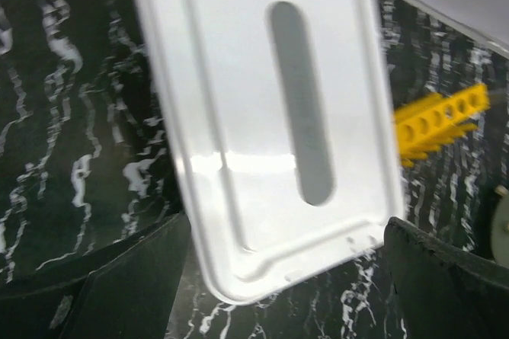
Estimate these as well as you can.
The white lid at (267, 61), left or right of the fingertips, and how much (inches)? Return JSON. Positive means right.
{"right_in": -0.6}
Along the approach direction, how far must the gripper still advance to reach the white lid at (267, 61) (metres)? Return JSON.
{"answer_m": 0.155}
